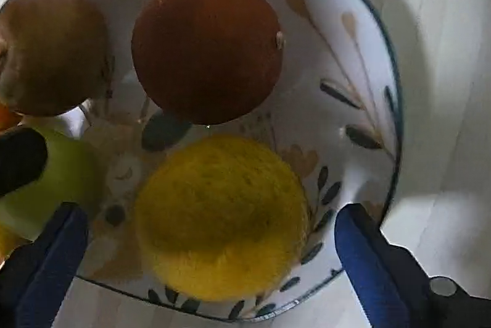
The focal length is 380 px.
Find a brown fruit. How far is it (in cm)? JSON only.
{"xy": [206, 42], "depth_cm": 11.9}
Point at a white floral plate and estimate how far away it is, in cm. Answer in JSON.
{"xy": [330, 117], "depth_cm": 14.1}
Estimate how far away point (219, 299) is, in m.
0.115
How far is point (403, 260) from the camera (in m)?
0.080
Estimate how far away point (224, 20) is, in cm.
11.9
